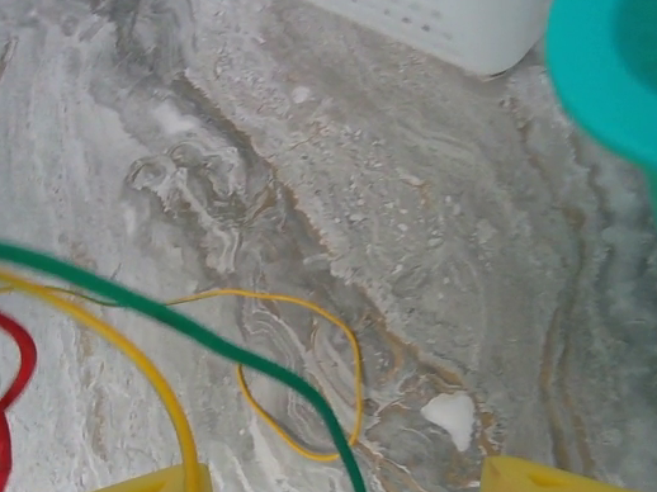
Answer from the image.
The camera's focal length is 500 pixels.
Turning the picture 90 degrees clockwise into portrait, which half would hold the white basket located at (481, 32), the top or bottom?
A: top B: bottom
B
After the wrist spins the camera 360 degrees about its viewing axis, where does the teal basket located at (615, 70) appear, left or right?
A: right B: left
A
